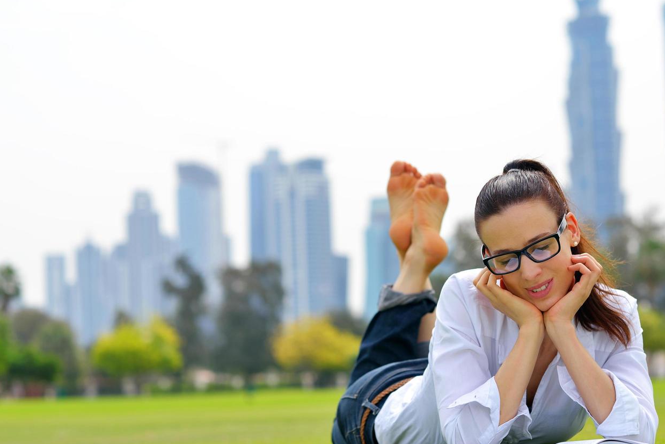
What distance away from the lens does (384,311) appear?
4222 mm

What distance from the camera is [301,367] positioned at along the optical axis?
6399cm

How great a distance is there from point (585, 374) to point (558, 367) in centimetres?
14

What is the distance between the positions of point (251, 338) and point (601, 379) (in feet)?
204

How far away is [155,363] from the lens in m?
56.8

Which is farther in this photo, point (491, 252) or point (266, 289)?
point (266, 289)

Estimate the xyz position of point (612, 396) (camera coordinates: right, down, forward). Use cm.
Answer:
(91, 57, 279)

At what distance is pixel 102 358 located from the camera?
56.8 m

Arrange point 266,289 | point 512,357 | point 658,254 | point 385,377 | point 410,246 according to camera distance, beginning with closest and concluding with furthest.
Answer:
point 512,357, point 385,377, point 410,246, point 658,254, point 266,289

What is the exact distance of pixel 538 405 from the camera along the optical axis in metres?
3.03

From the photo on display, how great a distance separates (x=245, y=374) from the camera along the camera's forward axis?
64.5 meters

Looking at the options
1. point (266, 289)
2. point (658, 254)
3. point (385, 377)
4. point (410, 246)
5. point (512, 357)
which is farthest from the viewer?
point (266, 289)

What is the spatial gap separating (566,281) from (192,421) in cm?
1046

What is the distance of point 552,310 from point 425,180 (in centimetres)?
228

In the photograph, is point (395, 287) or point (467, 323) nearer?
point (467, 323)

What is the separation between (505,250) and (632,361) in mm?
618

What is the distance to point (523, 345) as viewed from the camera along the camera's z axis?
2798mm

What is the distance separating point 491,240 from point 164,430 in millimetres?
7781

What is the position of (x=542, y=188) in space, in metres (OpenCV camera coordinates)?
(0.69, -0.11, 2.82)

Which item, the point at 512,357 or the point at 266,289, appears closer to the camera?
the point at 512,357

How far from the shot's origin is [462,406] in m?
2.83

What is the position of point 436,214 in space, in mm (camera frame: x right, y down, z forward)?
(584, -41, 4872)

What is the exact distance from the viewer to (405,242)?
4.84m
